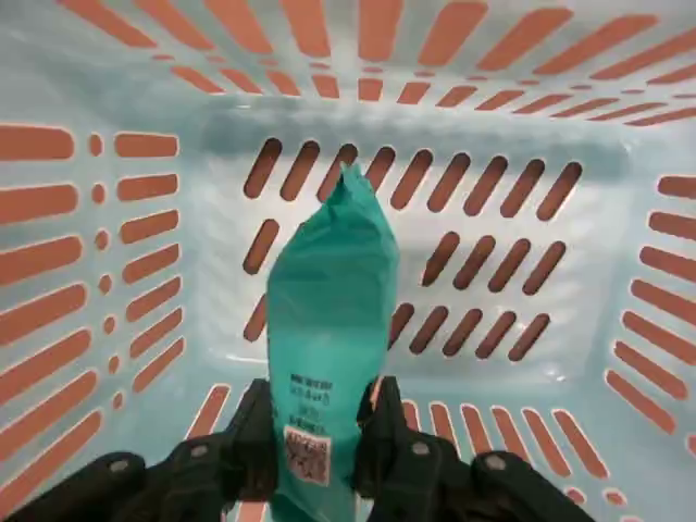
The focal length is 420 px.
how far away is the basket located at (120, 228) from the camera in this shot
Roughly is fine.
Depth: 0.18 m.
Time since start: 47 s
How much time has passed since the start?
47 seconds have passed since the start.
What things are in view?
A teal packet, a slotted plastic basket, black gripper fingers
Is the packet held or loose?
The packet is held between the gripper's fingers.
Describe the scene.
A black gripper holds a teal packet with dark printing and a square code on it. Behind it is a pale plastic basket with rows of slots. A reddish-brown surface shows through the slots.
